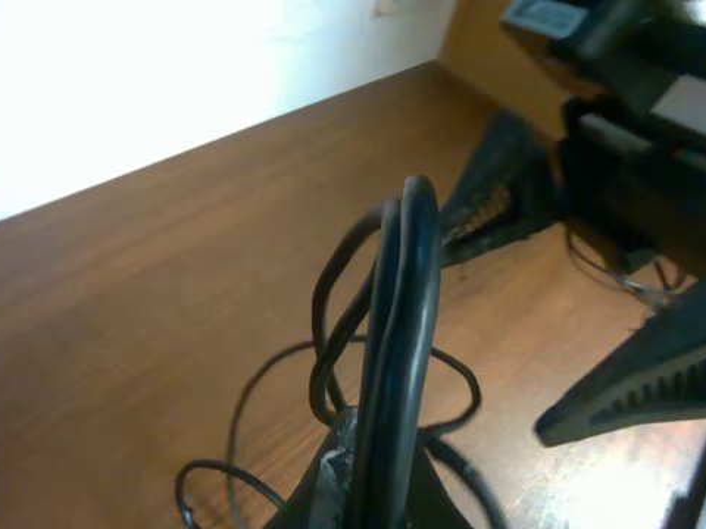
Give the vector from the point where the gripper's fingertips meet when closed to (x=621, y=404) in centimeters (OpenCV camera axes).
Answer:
(8.1, 1.1, 5.2)

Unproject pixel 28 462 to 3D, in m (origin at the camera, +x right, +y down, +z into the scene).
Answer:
(-0.271, 0.166, 0.412)

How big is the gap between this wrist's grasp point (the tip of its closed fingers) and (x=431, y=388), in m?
0.444

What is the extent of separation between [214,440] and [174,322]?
136 mm

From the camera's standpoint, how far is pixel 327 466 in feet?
0.228

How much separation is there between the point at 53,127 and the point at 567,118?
1.761 feet

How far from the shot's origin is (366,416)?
0.216 feet

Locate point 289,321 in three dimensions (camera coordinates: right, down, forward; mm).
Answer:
(-71, 64, 541)

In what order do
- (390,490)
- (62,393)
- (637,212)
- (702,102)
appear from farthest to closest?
(62,393) → (637,212) → (702,102) → (390,490)

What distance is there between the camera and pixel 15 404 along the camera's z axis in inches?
17.27

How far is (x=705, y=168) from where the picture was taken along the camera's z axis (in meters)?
0.142

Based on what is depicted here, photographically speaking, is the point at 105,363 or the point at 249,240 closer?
the point at 105,363

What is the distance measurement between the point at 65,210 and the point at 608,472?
0.683 metres

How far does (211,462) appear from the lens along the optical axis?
0.435 m

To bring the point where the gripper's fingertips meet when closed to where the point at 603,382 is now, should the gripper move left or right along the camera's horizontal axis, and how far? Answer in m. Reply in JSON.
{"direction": "right", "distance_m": 0.069}

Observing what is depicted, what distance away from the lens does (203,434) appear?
1.475 ft

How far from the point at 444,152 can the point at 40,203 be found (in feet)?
1.899

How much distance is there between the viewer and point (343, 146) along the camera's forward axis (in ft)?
2.489

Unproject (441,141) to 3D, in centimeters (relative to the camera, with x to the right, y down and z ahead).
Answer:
(15.4, -21.2, 81.7)

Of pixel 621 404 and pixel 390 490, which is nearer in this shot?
pixel 390 490

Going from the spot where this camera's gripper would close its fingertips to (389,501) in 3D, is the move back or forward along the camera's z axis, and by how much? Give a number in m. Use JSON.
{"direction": "back", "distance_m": 0.034}

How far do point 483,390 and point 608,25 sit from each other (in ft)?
1.541

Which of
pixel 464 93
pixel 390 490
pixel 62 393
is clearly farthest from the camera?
pixel 464 93

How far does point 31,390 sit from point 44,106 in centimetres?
28.6

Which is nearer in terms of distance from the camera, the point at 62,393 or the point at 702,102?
the point at 702,102

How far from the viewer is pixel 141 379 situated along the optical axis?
472 millimetres

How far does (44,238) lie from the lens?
0.551 metres
